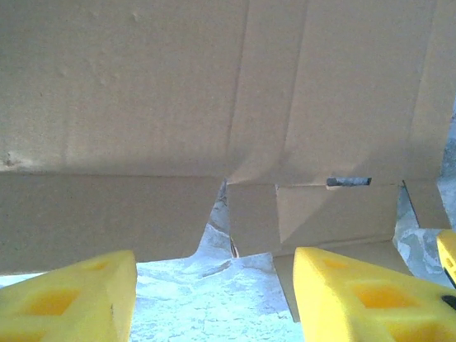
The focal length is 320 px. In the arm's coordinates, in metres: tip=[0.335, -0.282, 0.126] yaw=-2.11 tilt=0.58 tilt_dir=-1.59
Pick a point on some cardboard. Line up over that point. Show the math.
Cardboard: at (157, 71)
Where the gripper would land: (119, 178)
Error right in the picture ~ 0.025 m
Error up in the picture ~ 0.060 m
Picture right, in the arm's axes = (cos(yaw), sin(yaw)) = (cos(-2.11), sin(-2.11)) = (-0.513, -0.858)
Picture up, in the arm's axes = (-sin(yaw), cos(yaw)) = (0.858, -0.513)
Move = error right * picture right + error up * picture up = 0.025 * (-0.513, -0.858) + 0.060 * (0.858, -0.513) = (0.039, -0.052) m
Goal = tip + move = (0.335, -0.282) + (0.039, -0.052) = (0.374, -0.334) m
Length of the move = sqrt(0.039**2 + (-0.052)**2) = 0.065 m
Lined up before moving (within 0.02 m)? 0.065 >= 0.02, so no
